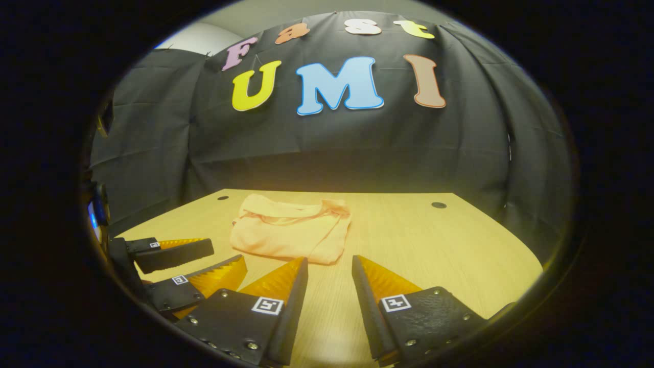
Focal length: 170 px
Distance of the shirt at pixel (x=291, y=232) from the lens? Around 305 mm.
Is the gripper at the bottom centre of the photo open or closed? Open
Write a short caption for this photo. Robot grippers reach toward a folded piece of clothing on a wooden table in front of a black curtain with colourful letters.
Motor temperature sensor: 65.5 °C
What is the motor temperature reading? 65.5 °C
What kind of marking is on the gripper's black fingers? Black and white square tags
